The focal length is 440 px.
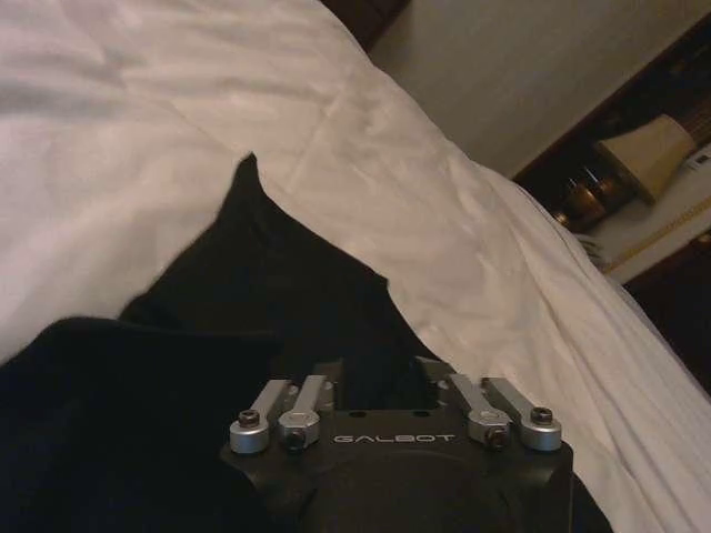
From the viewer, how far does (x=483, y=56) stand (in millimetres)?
3105

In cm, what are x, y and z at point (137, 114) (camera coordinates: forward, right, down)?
(32.6, -16.6, -11.9)

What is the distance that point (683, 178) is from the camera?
224.6 centimetres

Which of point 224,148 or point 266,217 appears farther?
point 224,148

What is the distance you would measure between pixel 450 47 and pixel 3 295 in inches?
133.81

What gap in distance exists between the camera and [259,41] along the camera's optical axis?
2.106 ft

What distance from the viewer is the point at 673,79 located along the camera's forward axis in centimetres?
291.9

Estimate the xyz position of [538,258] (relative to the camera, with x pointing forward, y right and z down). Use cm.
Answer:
(108.4, 44.2, -3.9)

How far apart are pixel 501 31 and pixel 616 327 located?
9.299ft

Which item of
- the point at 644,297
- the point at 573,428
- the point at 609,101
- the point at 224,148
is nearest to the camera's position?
the point at 224,148

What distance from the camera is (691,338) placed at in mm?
1706

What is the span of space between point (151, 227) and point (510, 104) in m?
3.50

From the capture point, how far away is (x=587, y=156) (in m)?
3.12

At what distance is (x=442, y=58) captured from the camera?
3.12 metres

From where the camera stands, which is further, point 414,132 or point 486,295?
point 414,132

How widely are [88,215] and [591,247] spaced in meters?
2.32

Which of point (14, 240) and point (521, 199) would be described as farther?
point (521, 199)

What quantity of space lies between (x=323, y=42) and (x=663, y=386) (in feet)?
3.06

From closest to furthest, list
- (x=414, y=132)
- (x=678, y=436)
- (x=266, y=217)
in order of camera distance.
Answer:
(x=266, y=217), (x=678, y=436), (x=414, y=132)

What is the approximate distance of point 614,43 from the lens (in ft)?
9.98

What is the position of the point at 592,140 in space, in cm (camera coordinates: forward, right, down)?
(314.9, 168.1, -96.3)

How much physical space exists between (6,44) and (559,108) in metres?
3.64

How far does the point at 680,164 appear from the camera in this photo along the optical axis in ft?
7.08
